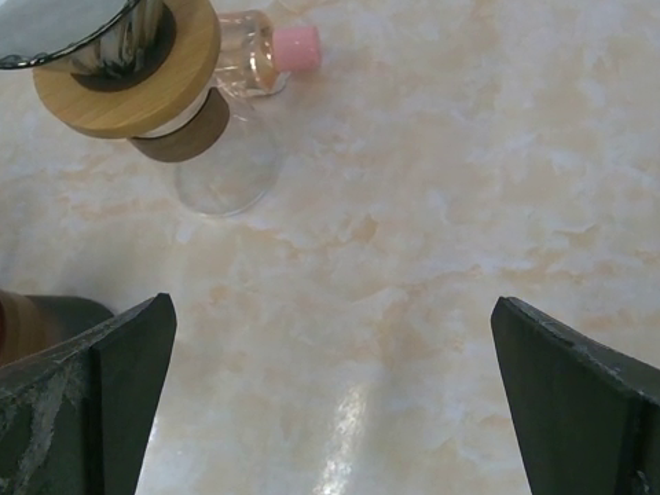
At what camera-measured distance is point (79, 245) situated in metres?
0.415

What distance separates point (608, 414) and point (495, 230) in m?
0.279

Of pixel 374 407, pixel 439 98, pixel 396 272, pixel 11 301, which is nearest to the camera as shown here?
pixel 11 301

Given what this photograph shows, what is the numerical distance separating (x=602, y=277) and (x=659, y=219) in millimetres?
54

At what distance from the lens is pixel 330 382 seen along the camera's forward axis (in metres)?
0.347

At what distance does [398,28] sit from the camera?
418mm

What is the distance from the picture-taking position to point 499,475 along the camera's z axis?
0.312 meters

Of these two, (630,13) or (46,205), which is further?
(46,205)

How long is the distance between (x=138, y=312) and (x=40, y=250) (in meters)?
0.343

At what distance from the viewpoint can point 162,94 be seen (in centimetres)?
26.0

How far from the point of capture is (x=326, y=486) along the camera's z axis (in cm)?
32.9

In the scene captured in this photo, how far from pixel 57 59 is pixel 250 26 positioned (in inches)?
8.03

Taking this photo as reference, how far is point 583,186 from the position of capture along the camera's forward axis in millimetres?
352

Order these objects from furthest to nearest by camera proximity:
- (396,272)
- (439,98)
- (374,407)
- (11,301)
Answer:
(439,98) > (396,272) > (374,407) > (11,301)

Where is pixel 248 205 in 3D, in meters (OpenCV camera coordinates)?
(-0.060, -0.031, 0.397)

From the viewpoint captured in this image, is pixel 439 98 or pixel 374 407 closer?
pixel 374 407

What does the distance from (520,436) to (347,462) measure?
22.3 cm

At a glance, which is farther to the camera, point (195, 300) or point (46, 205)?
point (46, 205)

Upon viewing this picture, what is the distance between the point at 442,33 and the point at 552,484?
14.56 inches

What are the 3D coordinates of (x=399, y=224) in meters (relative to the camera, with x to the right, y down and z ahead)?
(0.048, -0.016, 0.370)

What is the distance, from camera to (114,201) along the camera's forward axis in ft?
1.381

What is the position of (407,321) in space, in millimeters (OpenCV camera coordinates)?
(50, 47, 349)

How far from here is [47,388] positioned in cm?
8.7
